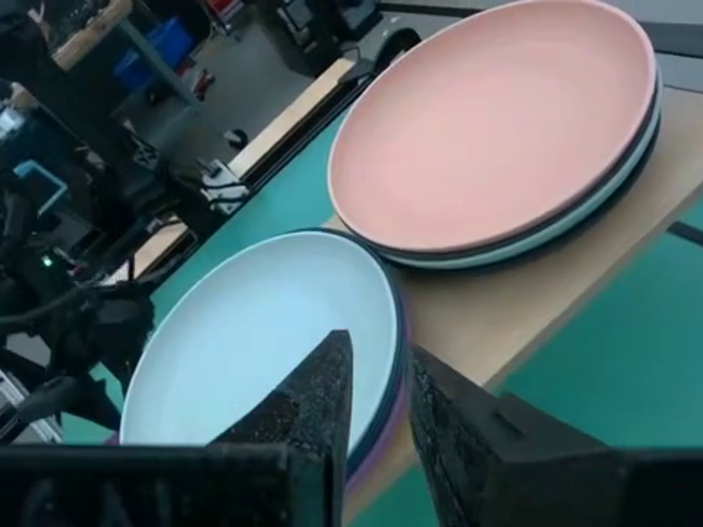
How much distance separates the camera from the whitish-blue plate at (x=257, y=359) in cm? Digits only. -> 29.8
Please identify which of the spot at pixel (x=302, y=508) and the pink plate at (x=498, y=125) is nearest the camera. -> spot at pixel (x=302, y=508)
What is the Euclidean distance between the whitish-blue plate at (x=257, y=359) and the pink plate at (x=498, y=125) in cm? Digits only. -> 20.9
